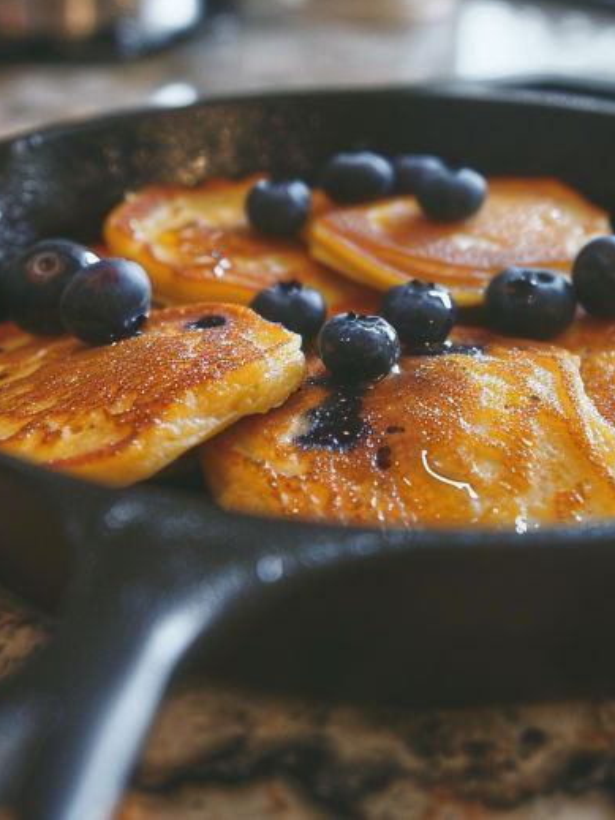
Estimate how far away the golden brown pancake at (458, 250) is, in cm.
42.7
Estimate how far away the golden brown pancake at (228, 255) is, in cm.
42.5
